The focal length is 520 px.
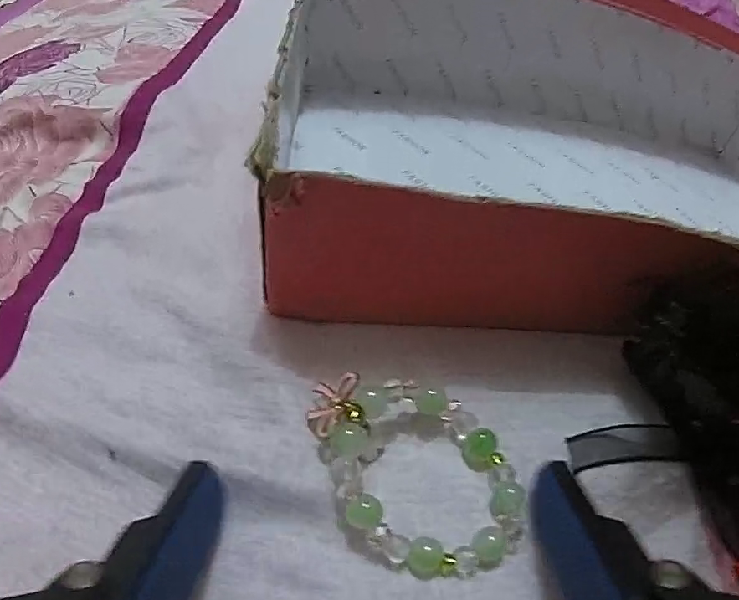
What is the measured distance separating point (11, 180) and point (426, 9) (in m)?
0.208

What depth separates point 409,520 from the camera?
10.6 cm

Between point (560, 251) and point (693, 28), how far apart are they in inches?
8.36

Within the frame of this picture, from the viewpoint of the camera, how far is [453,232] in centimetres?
11.6

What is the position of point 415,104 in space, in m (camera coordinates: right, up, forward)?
(0.023, 0.099, 0.247)

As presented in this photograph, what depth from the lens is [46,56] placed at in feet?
0.887

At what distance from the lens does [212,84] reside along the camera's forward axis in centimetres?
24.0

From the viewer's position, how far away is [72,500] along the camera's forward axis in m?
0.098

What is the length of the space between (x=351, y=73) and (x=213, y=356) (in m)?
0.177

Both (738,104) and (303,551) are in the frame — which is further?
(738,104)

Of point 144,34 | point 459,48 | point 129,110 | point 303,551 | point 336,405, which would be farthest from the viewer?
point 144,34

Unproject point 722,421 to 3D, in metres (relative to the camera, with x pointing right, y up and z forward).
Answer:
(0.084, -0.027, 0.098)

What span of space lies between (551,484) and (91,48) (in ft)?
1.131

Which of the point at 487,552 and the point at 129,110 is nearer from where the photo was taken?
the point at 487,552

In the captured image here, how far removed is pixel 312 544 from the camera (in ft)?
0.328

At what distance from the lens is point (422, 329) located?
0.469 ft

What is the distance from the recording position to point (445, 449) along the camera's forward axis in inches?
4.66

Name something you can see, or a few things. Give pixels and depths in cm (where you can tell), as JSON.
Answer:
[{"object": "green bead bracelet", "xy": [423, 476]}, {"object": "bed", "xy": [148, 346], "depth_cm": 13.1}, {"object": "red box", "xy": [464, 260], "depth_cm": 12.3}]
